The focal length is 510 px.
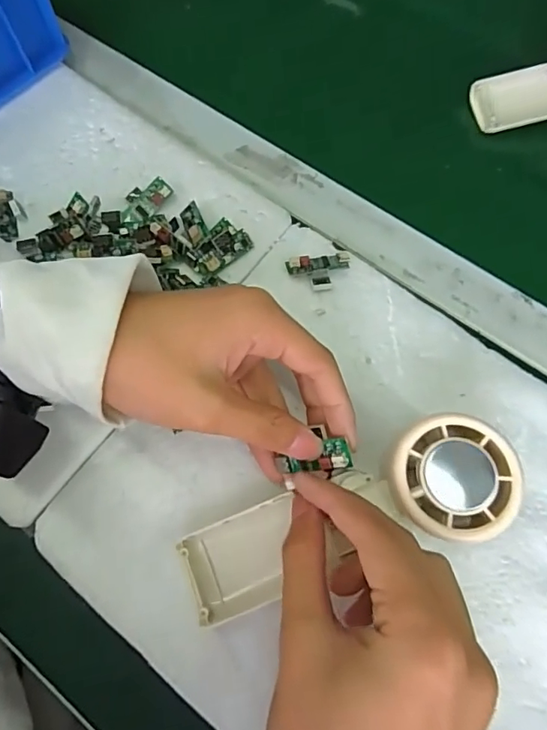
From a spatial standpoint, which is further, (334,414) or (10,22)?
(10,22)

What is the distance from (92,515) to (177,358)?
0.398ft

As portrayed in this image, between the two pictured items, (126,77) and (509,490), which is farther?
(126,77)

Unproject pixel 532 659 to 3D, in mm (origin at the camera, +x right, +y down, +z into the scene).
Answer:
(124, 141, 277)

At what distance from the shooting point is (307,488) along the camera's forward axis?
0.245m

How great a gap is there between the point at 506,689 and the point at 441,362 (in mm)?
164

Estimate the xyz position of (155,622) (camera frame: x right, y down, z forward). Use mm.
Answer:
(-62, 127, 270)

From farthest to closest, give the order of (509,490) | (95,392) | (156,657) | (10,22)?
(10,22)
(156,657)
(509,490)
(95,392)

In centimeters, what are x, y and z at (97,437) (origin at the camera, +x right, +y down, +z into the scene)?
(-10.3, 3.9, 29.2)

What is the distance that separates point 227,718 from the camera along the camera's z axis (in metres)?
0.260

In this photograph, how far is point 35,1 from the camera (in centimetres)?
31.9

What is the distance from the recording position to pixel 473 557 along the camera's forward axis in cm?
28.8

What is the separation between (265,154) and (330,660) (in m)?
0.310

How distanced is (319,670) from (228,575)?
77 mm

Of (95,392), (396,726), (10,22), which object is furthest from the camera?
(10,22)

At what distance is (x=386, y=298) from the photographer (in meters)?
0.322

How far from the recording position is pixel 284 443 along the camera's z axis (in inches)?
9.86

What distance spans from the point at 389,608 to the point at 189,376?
0.115 metres

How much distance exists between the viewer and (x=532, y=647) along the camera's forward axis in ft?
0.911

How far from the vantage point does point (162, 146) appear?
34.7 centimetres

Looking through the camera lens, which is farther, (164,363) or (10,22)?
(10,22)

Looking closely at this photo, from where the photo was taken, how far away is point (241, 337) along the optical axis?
22.6cm
